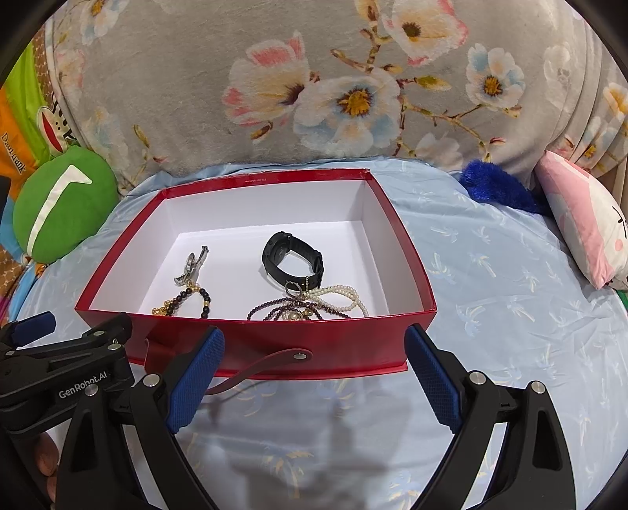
[request] Wedging a spacer between the blue plush and the black watch, should it be placed just right or left of the blue plush in the image? Return JSON.
[reply] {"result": "left"}
[request] Is the blue plush the wrong answer to 'which is more to the right in this image, the blue plush or the black watch?'
Return JSON.
[reply] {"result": "no"}
